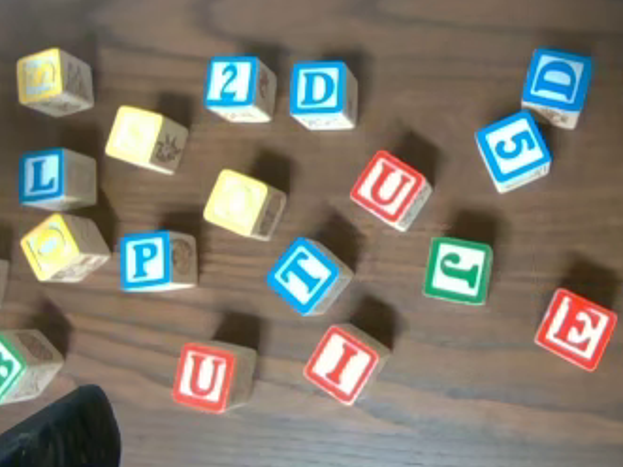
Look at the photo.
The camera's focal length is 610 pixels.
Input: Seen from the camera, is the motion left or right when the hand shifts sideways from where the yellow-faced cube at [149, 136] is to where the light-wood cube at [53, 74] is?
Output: left
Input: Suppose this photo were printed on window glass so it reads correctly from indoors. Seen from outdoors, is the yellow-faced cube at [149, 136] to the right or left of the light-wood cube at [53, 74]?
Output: left
